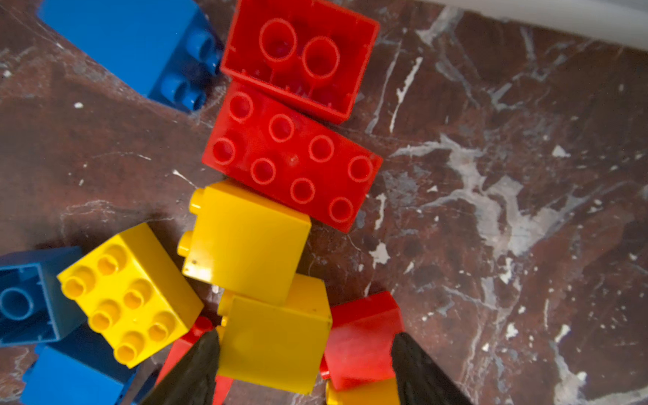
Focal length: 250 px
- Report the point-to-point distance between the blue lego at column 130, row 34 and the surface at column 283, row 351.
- Approximately 11.3 cm.
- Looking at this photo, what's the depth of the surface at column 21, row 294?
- The surface at column 21, row 294 sits about 9.6 cm away.
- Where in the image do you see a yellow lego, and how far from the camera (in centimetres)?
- column 276, row 346, 9.4 cm
